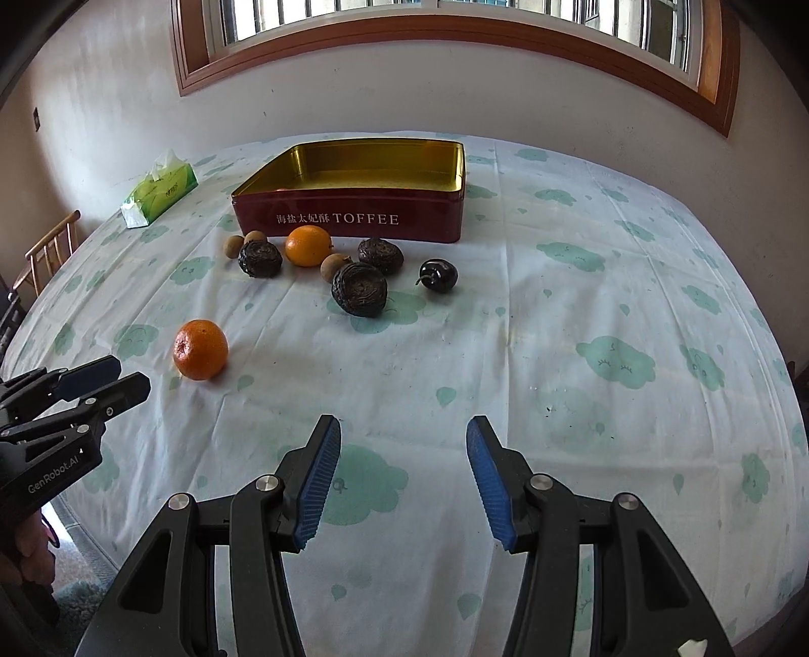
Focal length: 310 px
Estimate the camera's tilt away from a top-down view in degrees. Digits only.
40

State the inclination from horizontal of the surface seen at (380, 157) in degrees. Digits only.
87

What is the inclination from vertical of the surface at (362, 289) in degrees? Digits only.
66

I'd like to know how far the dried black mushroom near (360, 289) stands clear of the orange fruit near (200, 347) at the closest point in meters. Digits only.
0.078

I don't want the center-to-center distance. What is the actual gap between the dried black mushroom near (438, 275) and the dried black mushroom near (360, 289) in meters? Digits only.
0.026

